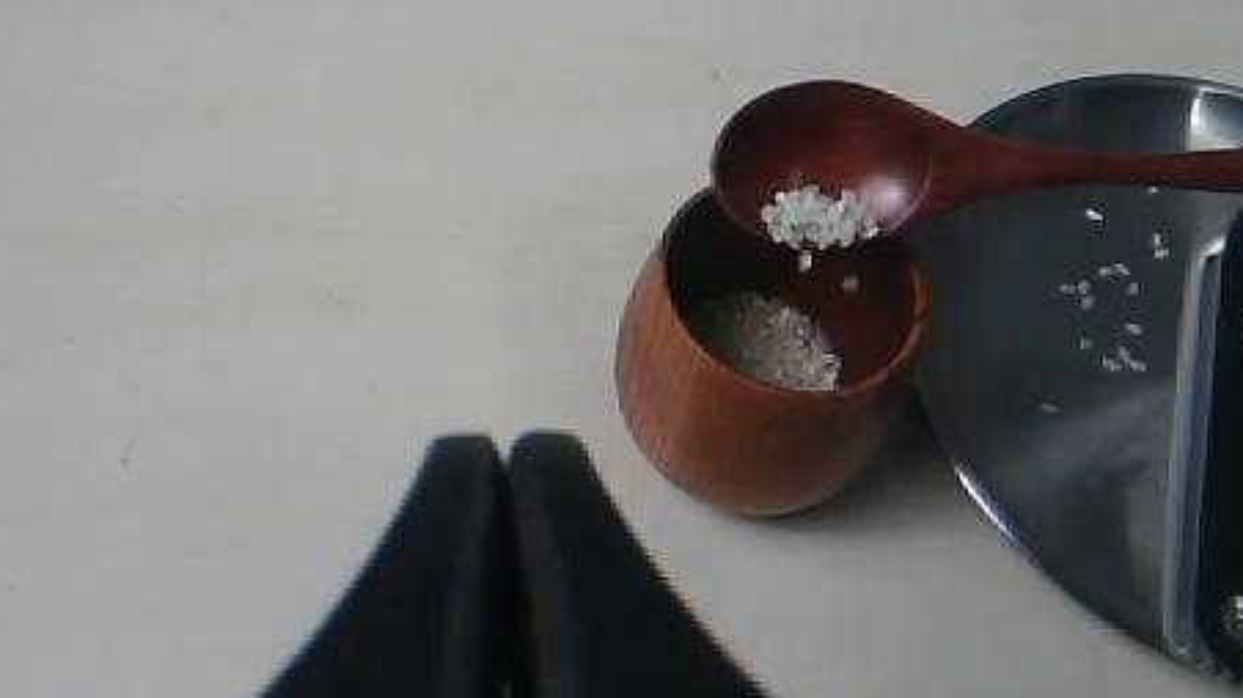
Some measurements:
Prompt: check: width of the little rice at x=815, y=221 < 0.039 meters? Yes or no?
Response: yes

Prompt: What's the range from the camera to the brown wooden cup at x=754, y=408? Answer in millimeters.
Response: 326 millimeters

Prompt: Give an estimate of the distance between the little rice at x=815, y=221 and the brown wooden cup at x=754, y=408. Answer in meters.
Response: 0.050 meters

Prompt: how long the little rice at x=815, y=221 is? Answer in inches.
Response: 1.1 inches

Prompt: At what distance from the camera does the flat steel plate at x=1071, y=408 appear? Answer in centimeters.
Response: 40.7 centimeters

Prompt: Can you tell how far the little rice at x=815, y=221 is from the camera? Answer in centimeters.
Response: 33.9 centimeters

